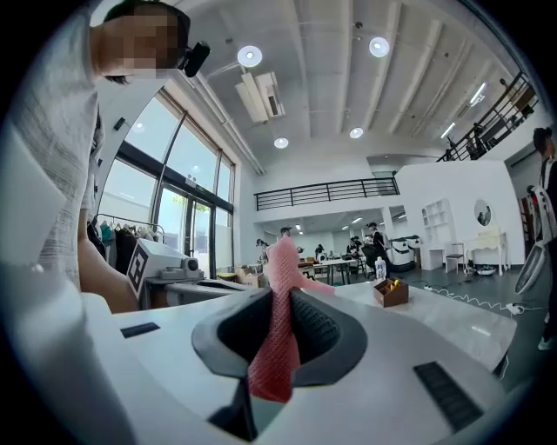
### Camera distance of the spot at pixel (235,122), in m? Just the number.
3.718

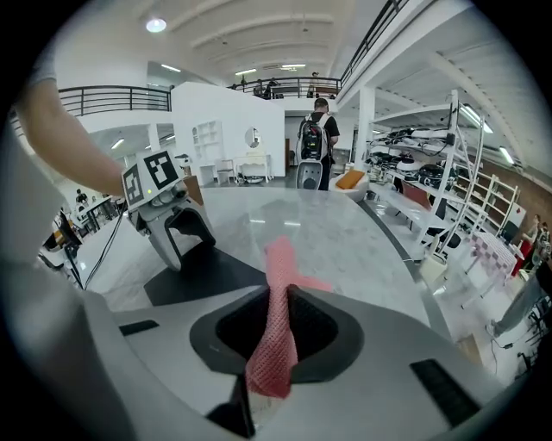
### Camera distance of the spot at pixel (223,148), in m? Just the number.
3.503

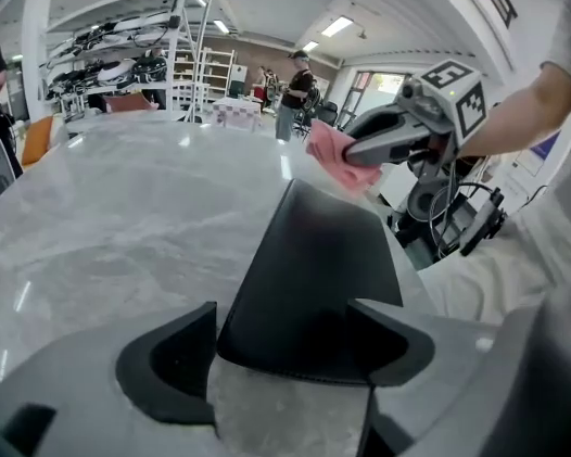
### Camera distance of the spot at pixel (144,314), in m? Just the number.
0.085

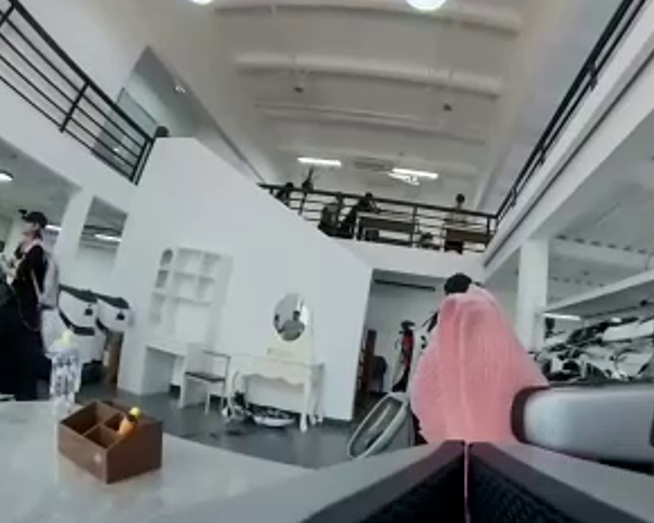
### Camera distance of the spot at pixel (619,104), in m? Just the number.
1.393

